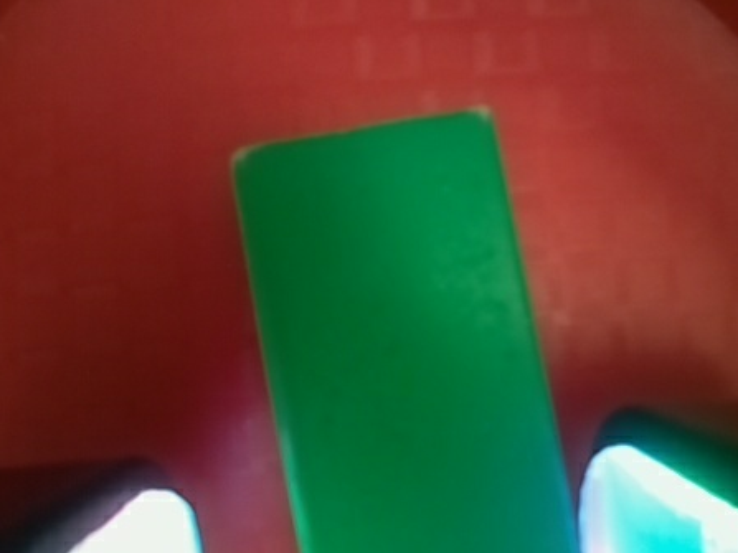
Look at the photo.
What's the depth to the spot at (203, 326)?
About 7.1 cm.
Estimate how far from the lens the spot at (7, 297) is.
About 7.2 cm.
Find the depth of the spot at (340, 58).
About 7.3 cm.
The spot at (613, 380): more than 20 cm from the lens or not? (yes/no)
No.
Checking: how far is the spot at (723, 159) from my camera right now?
About 7.1 cm.
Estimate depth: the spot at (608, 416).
About 6.9 cm.
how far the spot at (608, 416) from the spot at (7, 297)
About 8.1 cm.
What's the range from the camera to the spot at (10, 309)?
About 7.2 cm.
